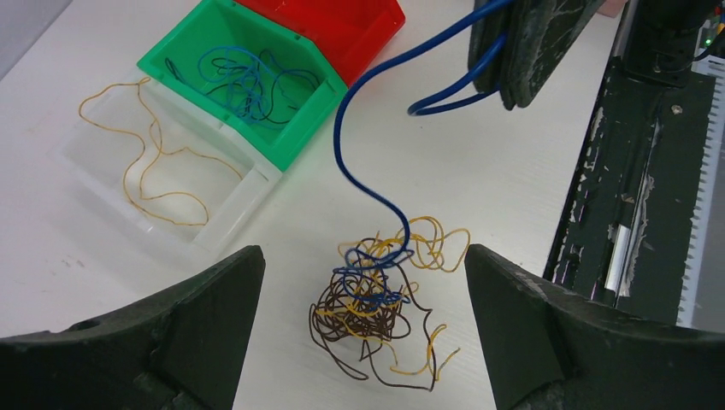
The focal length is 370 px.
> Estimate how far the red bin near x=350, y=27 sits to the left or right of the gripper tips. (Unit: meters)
Left: 0.018m
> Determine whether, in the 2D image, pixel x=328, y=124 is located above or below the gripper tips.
Above
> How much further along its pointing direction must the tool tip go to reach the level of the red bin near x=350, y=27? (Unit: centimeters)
~40.0cm
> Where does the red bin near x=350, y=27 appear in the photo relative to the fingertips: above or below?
Above
